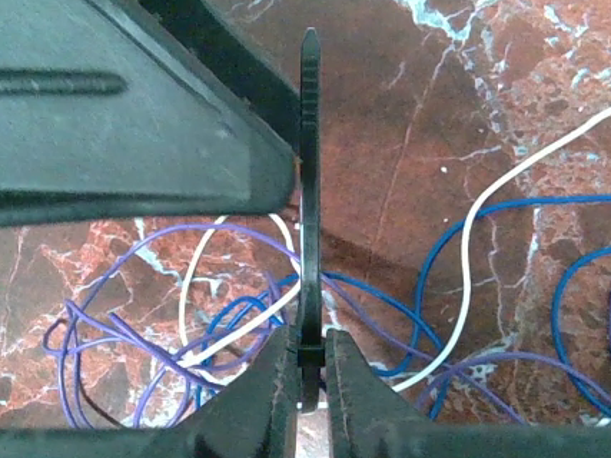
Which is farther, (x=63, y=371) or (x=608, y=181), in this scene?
(x=63, y=371)

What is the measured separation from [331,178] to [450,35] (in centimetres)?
6.5

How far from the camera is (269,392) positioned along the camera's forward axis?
98mm

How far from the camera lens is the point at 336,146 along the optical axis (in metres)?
0.208

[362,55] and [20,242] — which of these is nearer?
[362,55]

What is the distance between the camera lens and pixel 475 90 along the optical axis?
0.195m

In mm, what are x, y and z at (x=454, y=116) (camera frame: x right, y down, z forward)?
(51, -38, 196)

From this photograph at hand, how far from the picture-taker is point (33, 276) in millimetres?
245

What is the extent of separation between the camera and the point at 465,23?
202 mm

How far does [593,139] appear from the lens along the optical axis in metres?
0.179

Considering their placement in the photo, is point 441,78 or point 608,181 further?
point 441,78

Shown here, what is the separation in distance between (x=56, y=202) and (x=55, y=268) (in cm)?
17.0

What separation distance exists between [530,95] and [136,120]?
0.478 feet

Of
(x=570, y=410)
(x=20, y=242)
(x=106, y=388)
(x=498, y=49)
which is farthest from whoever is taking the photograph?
(x=20, y=242)

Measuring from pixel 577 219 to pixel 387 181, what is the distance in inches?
2.49

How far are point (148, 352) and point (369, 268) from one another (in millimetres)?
94

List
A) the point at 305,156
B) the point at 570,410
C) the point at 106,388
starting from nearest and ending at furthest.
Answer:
the point at 305,156 < the point at 570,410 < the point at 106,388

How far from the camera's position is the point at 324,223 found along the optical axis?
20.4 centimetres

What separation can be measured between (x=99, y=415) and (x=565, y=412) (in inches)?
6.76

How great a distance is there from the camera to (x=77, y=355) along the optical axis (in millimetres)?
229

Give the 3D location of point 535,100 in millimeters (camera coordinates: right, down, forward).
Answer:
(76, -42, 187)

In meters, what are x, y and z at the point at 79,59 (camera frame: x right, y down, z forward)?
(-0.033, -0.025, 0.085)

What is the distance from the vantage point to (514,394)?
0.557 feet
